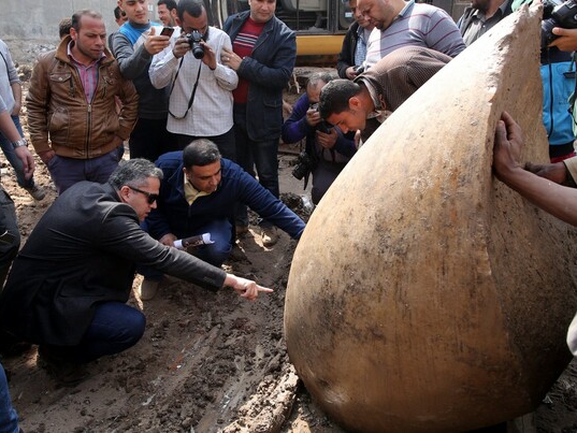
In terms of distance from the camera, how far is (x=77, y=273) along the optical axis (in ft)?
11.1

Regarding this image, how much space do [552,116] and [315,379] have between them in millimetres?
2356

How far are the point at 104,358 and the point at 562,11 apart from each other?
3.38 metres

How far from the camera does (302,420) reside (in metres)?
2.97

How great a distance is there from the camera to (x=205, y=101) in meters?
4.76

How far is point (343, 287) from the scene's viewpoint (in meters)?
2.38

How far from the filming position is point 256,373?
3446 mm

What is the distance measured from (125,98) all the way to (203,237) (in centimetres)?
137

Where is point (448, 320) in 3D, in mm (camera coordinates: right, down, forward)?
(610, 397, 2170)

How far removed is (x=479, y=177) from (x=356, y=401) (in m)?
1.12

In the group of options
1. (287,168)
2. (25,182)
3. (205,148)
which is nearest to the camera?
(205,148)

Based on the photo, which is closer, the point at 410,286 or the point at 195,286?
the point at 410,286

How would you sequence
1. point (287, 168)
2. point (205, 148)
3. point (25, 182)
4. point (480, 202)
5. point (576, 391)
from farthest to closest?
point (287, 168) → point (25, 182) → point (205, 148) → point (576, 391) → point (480, 202)

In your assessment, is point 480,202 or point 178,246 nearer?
point 480,202

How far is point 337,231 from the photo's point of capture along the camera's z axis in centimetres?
245

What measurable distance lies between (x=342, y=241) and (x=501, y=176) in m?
0.68

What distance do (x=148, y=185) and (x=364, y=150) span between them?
150cm

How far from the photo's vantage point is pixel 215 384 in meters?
3.37

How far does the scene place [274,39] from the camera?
4.86 meters

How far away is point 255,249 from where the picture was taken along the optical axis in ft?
16.6

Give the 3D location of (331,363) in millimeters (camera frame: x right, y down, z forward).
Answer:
(190, 651, 2517)

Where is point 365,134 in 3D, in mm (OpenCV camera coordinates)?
(498, -525, 3664)

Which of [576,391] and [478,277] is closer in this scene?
[478,277]
